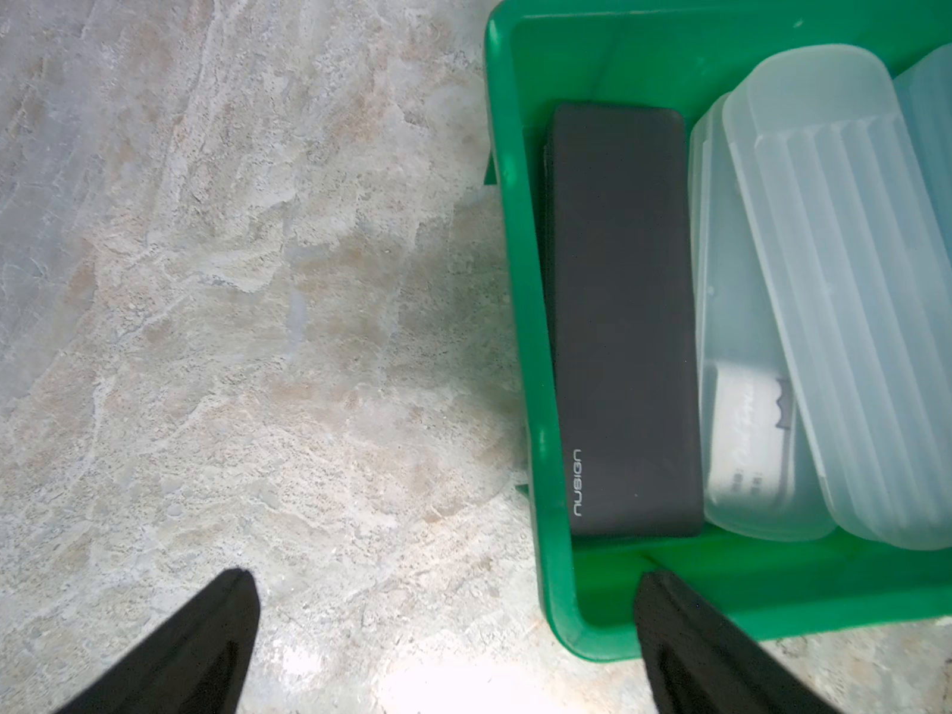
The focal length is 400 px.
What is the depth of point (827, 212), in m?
0.192
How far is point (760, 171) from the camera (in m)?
0.197
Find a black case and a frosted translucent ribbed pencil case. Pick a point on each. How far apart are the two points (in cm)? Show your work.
Black case: pixel (617, 231), depth ≈ 19.4 cm
Frosted translucent ribbed pencil case: pixel (903, 422), depth ≈ 18.3 cm
Offset across the image ≈ 15.3 cm
Depth offset = 19.4 − 18.3 = 1.1 cm
Straight-line distance = √(offset across the image² + depth offset²) = √(15.3² + 1.1²) = 15.3 cm
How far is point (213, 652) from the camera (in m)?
0.078
